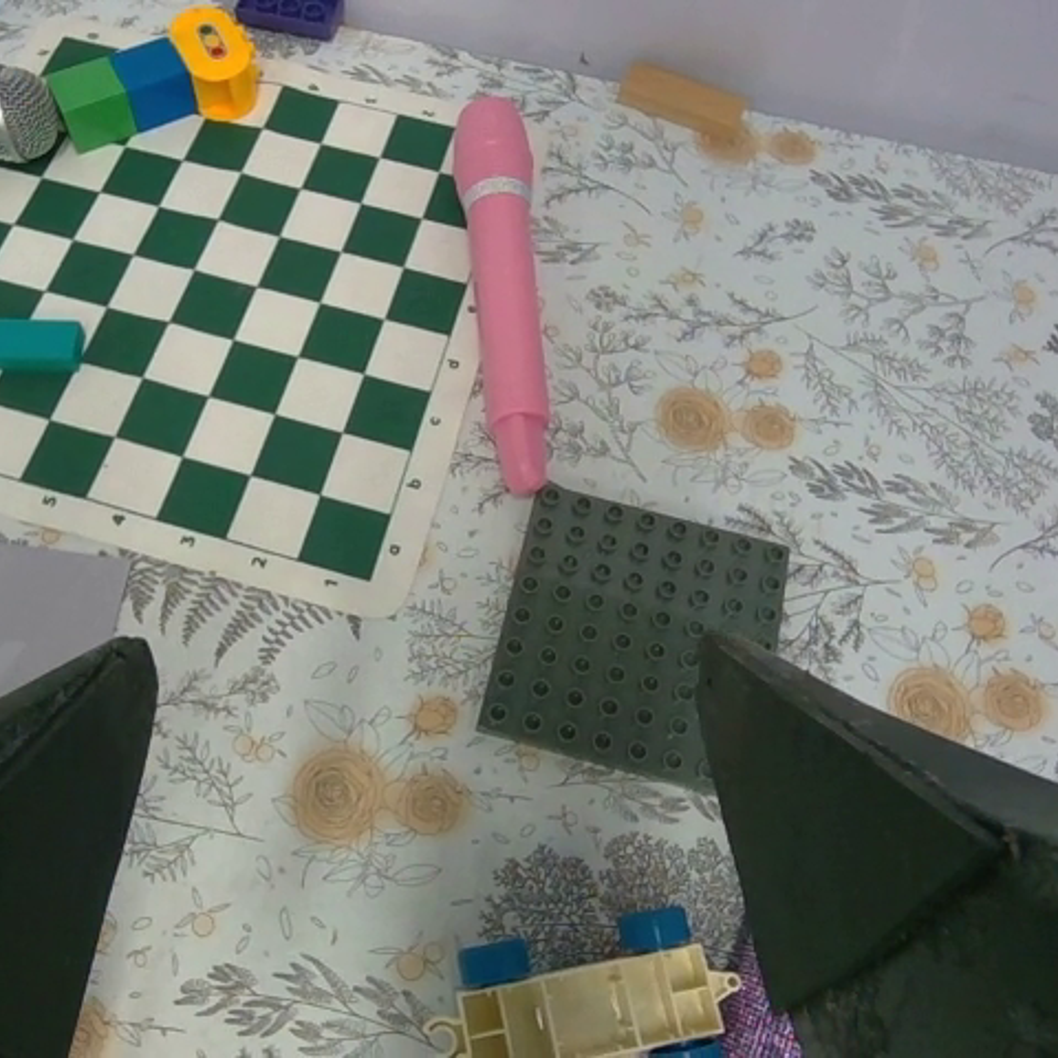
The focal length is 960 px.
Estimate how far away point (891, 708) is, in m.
0.446
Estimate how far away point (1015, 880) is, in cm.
6.9
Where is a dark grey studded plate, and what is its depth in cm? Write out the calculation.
Position in the image: (635, 578)
Opposite edges: (605, 764), (668, 519)
Apparent span = √((668 - 605)² + (764 - 519)²) = 253 px
True span ≈ 12.5 cm
Depth = focal length × true span / apparent span = 960 × 12.5 / 253 = 47.4 cm
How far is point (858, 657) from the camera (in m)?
0.455
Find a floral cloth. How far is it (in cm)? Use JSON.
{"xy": [843, 318], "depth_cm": 53.3}
